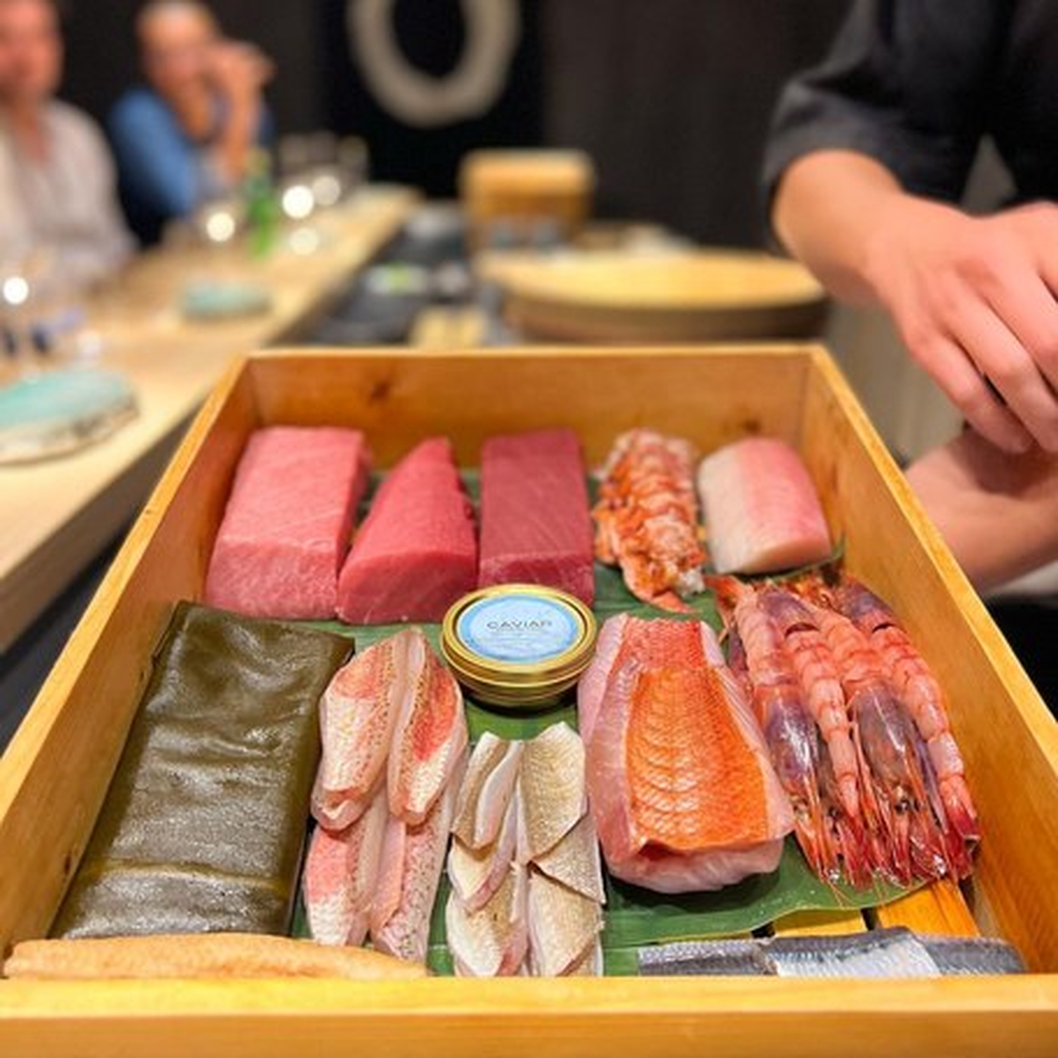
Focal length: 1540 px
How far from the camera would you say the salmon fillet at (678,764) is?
The salmon fillet at (678,764) sits about 0.686 m away.

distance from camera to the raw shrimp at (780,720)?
0.723 m.

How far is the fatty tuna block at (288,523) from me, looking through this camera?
Roughly 0.872 m from the viewpoint.

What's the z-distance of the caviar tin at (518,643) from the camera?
I'd say 0.788 m.

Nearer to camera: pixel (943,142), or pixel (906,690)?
Pretty sure it's pixel (906,690).

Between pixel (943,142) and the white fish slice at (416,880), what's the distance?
Roughly 0.578 m.

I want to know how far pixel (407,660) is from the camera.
Estimated at 0.756 m.

